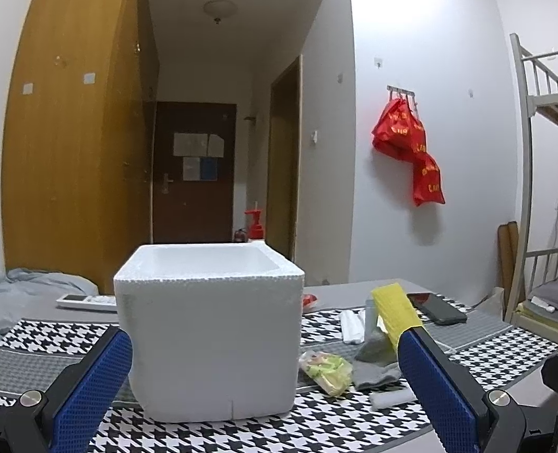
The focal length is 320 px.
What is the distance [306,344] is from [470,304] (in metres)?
2.083

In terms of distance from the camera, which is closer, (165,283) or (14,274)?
(165,283)

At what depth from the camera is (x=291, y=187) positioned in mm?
2881

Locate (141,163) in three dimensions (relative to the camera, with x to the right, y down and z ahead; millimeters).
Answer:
(-1313, -618, 2855)

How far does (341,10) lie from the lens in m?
1.616

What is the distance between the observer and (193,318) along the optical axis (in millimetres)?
270

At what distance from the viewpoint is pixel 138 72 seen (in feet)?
6.984

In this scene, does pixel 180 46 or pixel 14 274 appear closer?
pixel 14 274

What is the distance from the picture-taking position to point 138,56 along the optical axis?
204.4cm

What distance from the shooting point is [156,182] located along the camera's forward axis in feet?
12.391

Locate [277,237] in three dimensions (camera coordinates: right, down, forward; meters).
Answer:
(-0.010, 0.109, 3.117)

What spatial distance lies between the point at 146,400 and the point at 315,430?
0.174 meters

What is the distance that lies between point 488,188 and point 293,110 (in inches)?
69.94

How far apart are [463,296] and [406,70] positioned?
155.0 centimetres

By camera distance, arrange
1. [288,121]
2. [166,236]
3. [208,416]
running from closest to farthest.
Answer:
[208,416]
[288,121]
[166,236]

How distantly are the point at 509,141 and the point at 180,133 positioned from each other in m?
3.573

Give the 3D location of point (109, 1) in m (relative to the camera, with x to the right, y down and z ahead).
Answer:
(-0.869, -1.198, 1.210)

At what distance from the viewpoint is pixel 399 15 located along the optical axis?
1.585 metres

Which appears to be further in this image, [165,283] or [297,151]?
[297,151]

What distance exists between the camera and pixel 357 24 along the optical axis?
151.5 cm

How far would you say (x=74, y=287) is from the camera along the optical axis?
4.038ft

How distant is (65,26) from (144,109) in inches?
61.06

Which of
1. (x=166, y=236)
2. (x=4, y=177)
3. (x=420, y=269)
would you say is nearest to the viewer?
(x=4, y=177)
